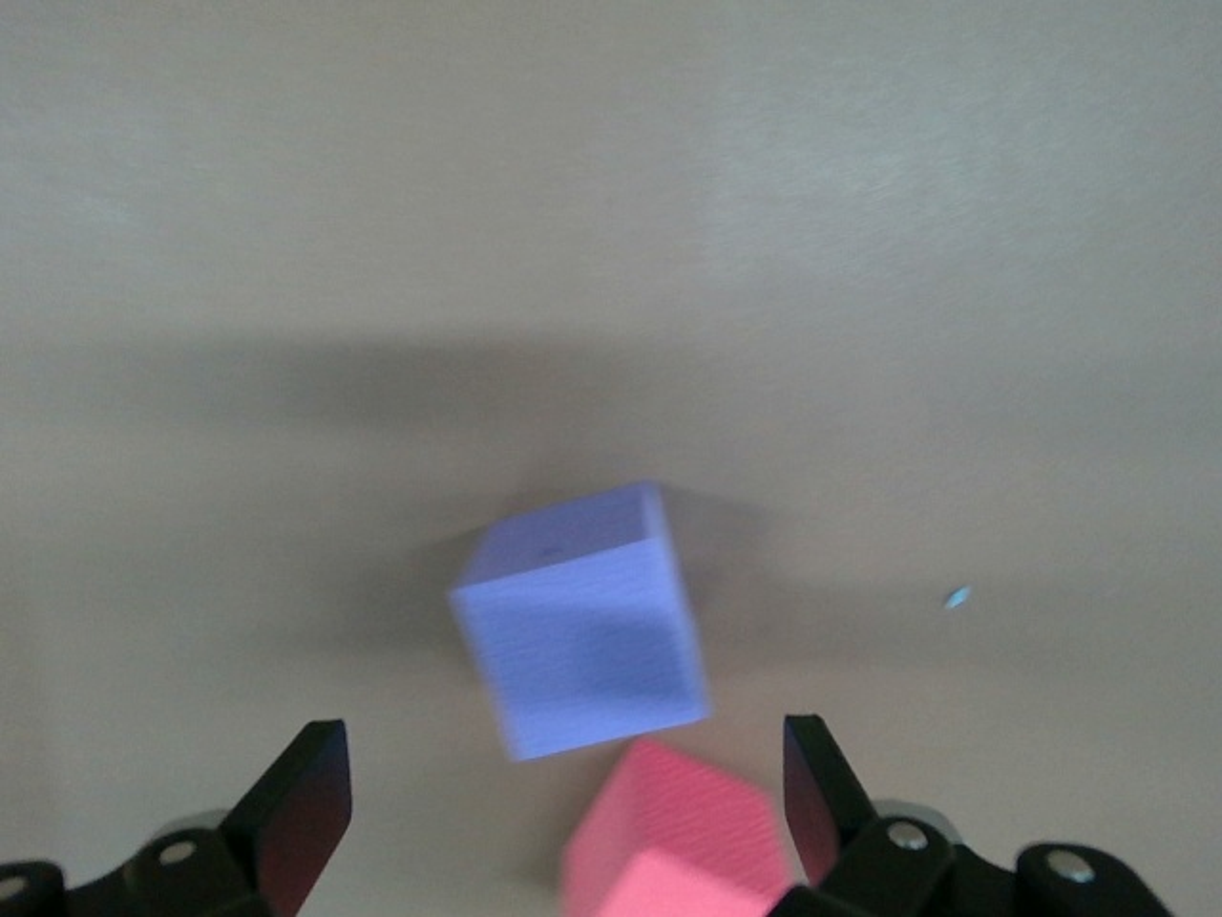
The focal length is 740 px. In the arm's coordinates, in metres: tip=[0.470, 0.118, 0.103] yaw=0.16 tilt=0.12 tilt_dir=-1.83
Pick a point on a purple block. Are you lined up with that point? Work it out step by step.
Purple block: pixel (569, 600)
Spot straight below the gripper: (584, 632)
Gap right in the image ≈ -0.004 m
Gap up in the image ≈ 0.010 m
Image right, in the arm's axes = (cos(yaw), sin(yaw)) = (cos(0.16), sin(0.16)) = (0.987, 0.159)
Image up, in the arm's axes = (-sin(yaw), cos(yaw)) = (-0.159, 0.987)
Move = gap right × image right + gap up × image up = -0.004 × (0.987, 0.159) + 0.010 × (-0.159, 0.987) = (-0.006, 0.009) m
New position = tip + move = (0.470, 0.118) + (-0.006, 0.009) = (0.464, 0.127) m
Distance to move = √((-0.006)² + 0.009²) = 0.011 m
Lined up (within 0.02 m)? 0.011 < 0.02, so yes
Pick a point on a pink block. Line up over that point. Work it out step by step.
Pink block: pixel (676, 839)
Spot straight below the gripper: (584, 632)
Gap right in the image ≈ 0.028 m
Gap up in the image ≈ -0.086 m
Image right, in the arm's axes = (cos(yaw), sin(yaw)) = (cos(0.16), sin(0.16)) = (0.987, 0.159)
Image up, in the arm's axes = (-sin(yaw), cos(yaw)) = (-0.159, 0.987)
Move = gap right × image right + gap up × image up = 0.028 × (0.987, 0.159) + (-0.086) × (-0.159, 0.987) = (0.041, -0.080) m
New position = tip + move = (0.470, 0.118) + (0.041, -0.080) = (0.511, 0.038) m
Distance to move = √(0.041² + (-0.080)²) = 0.090 m
Lined up already (within 0.02 m)? 0.090 ≥ 0.02, so no
